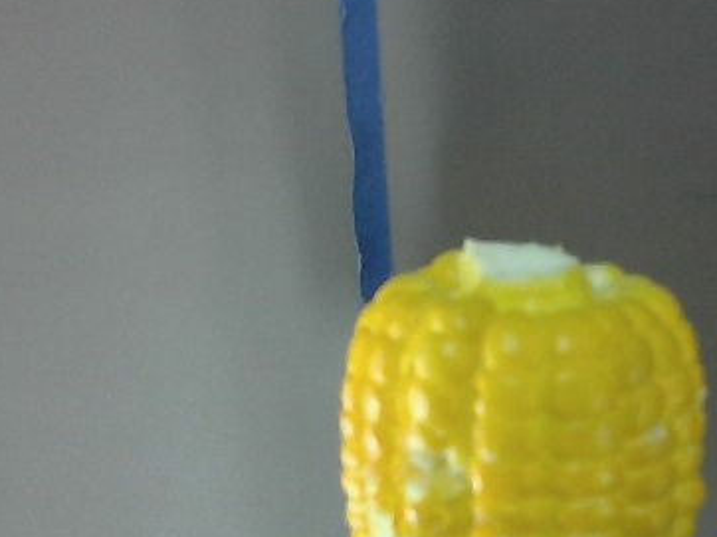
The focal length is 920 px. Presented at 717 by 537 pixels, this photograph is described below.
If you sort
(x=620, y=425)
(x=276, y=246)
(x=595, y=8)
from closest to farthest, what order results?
1. (x=620, y=425)
2. (x=595, y=8)
3. (x=276, y=246)

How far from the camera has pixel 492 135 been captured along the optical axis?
0.258 m

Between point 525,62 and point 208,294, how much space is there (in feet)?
0.371

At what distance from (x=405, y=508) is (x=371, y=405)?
1.4cm

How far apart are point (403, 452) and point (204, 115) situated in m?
0.171

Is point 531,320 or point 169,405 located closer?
point 531,320

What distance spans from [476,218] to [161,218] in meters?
0.092

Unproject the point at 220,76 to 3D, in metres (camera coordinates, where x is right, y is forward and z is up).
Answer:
(-0.038, 0.266, 0.054)

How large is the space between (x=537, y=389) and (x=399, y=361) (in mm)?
19

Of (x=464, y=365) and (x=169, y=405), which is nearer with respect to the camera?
(x=464, y=365)

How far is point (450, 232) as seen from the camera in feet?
0.867

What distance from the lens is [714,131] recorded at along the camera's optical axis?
250 mm

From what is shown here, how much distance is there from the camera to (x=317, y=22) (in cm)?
26.0

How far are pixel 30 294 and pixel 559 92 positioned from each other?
0.544 feet

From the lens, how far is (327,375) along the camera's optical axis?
10.84 inches

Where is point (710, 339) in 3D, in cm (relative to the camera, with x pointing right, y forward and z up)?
(10.2, 25.8, -2.0)

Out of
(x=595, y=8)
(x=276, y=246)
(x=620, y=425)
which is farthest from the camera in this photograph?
(x=276, y=246)

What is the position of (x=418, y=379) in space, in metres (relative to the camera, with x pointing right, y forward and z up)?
(0.008, 0.117, -0.014)

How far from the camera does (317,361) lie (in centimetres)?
27.5

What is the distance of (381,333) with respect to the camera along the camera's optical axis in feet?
0.406

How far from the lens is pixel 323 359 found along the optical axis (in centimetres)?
27.5

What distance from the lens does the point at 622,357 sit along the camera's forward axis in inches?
4.47
